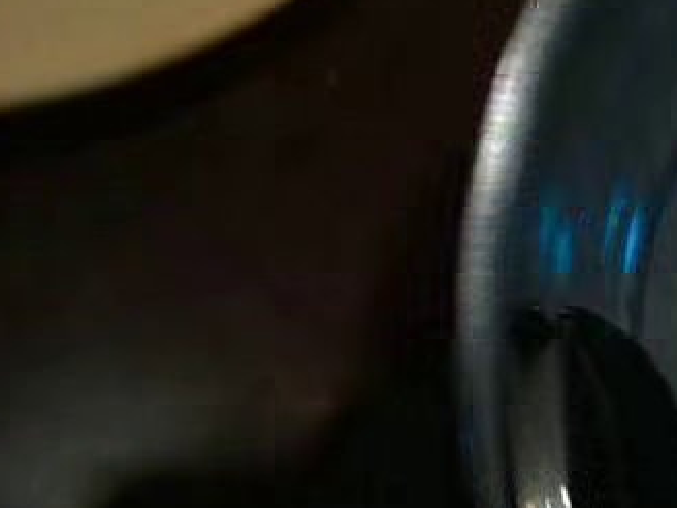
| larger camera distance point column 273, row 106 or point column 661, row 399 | point column 273, row 106 |
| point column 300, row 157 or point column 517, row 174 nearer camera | point column 517, row 174 |
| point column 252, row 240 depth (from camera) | 129 mm |
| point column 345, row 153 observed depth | 137 mm |
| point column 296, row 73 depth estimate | 141 mm |
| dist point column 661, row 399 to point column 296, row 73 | 84 mm |
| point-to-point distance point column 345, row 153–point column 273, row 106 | 14 mm |
